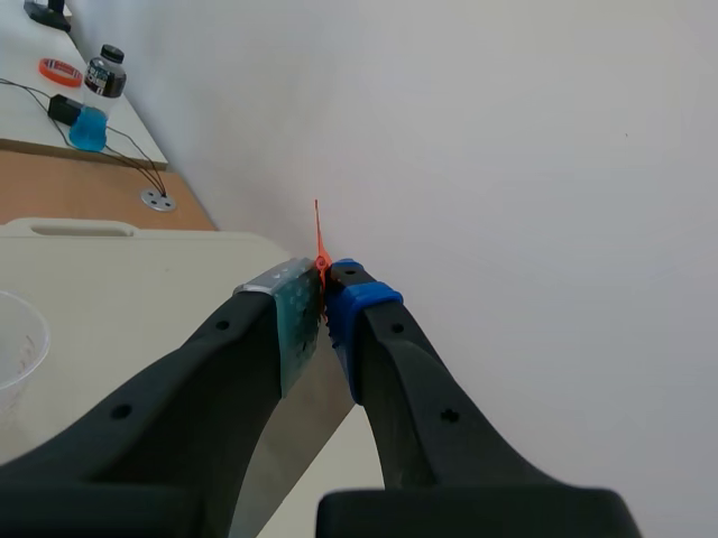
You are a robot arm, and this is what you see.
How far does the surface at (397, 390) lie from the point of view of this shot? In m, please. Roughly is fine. Approx. 0.07 metres.
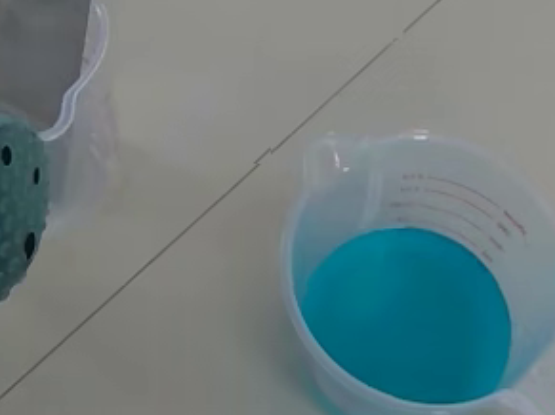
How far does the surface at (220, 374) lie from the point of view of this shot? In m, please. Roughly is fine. Approx. 0.31 metres.
